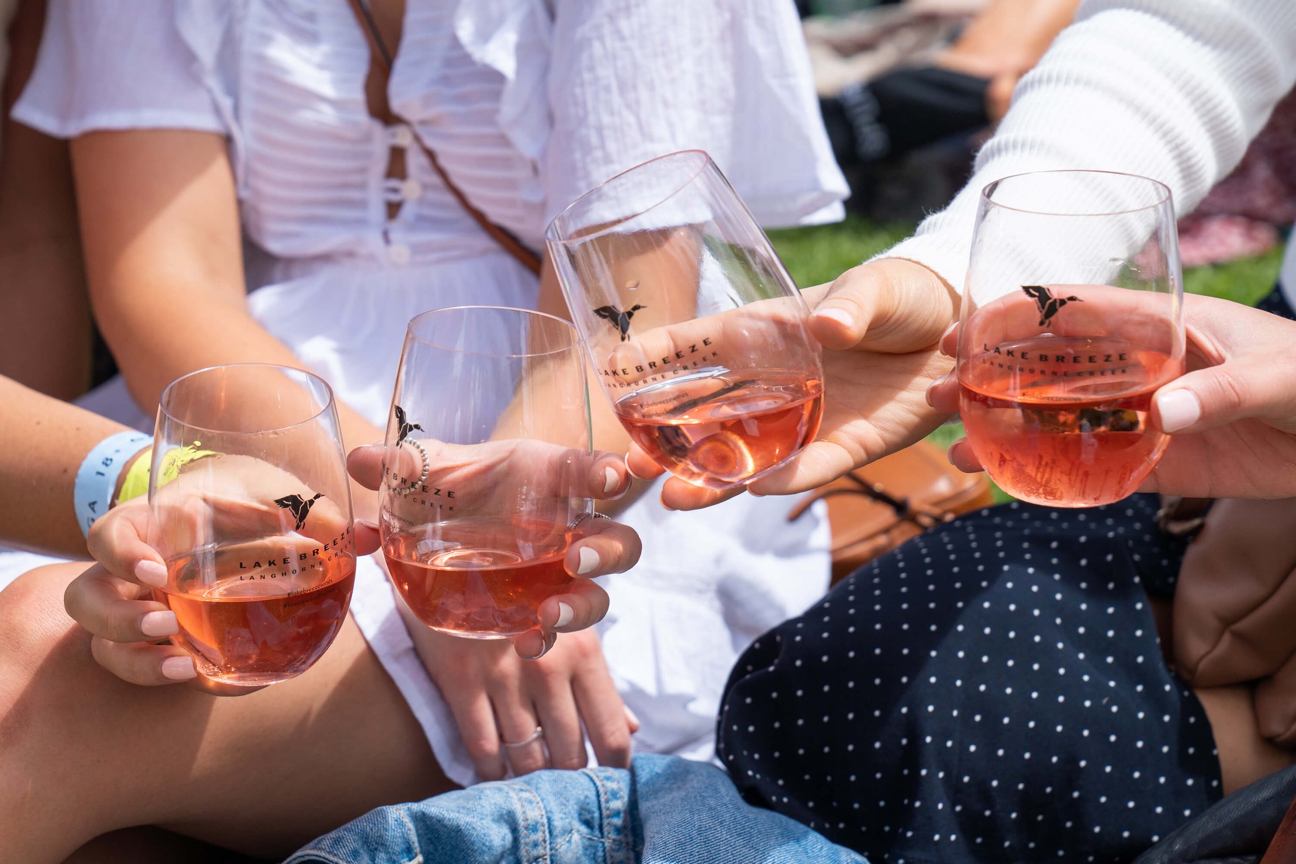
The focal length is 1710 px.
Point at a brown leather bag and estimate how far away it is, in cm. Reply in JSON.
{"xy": [892, 503], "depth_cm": 91.7}
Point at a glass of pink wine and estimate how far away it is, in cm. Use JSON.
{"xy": [1069, 332], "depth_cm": 54.8}
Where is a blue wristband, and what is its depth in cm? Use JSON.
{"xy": [104, 476], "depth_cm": 69.7}
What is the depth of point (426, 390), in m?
0.557
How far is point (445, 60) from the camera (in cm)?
82.6
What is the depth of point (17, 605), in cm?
63.4
